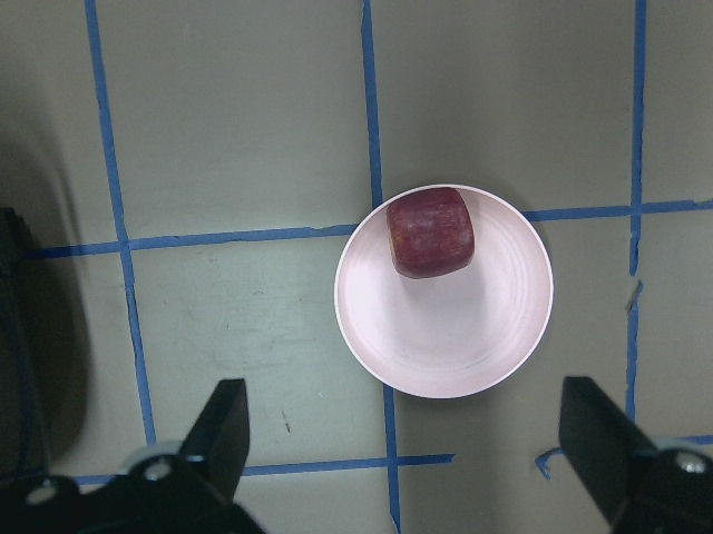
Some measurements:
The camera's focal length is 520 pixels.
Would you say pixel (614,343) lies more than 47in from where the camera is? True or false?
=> false
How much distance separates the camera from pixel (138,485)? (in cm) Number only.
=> 9.3
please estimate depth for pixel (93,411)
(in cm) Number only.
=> 51.3
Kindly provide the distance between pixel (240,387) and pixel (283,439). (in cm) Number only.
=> 41.0
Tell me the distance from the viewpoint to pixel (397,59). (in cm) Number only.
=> 46.0
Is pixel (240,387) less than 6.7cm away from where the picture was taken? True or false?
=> false
